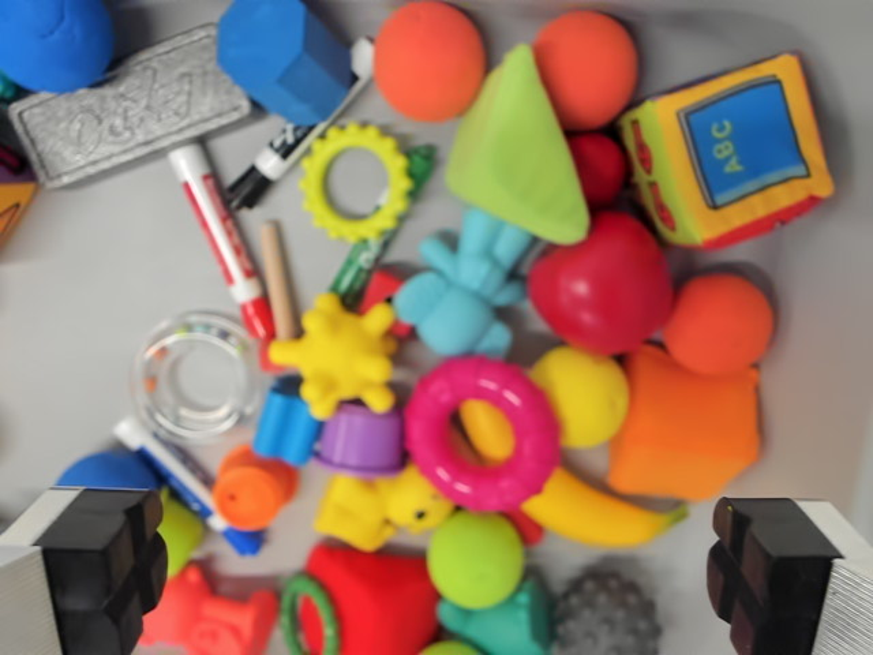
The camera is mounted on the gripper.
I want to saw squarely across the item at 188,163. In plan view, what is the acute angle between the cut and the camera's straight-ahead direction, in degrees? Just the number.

70

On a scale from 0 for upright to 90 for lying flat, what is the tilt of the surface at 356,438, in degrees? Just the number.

77

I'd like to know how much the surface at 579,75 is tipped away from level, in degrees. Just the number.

11

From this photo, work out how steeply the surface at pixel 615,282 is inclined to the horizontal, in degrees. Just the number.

5

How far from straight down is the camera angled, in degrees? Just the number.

15

